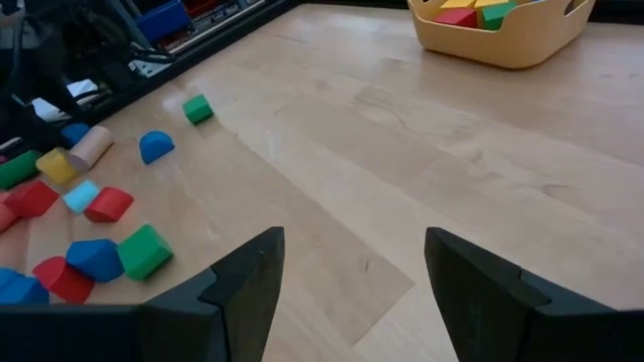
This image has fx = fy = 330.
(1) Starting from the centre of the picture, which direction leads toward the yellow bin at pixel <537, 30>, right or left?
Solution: right
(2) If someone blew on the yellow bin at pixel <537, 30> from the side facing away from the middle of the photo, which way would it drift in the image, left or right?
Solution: left
